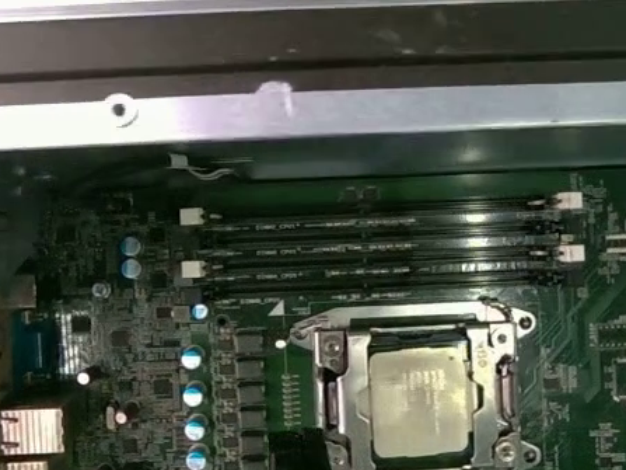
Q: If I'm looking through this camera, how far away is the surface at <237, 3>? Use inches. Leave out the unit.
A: 10.0
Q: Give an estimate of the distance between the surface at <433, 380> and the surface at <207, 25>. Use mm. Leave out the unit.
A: 183
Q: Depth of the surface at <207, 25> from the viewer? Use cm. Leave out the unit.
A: 8.0
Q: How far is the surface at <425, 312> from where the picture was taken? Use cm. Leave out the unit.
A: 23.4
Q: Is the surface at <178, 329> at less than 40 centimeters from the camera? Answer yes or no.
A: yes
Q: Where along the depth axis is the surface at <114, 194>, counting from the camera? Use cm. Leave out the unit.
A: 22.4
